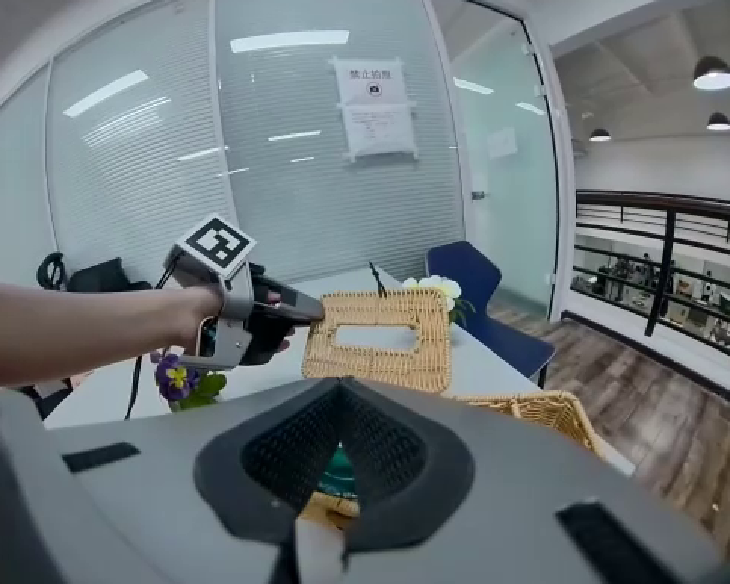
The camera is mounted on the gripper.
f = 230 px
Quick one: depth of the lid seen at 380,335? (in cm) approx. 52.4 cm
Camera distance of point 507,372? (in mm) approx. 358 mm
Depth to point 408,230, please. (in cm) approx. 105.5 cm
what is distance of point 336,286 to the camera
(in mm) approx. 863 mm
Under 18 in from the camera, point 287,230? no
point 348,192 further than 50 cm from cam yes
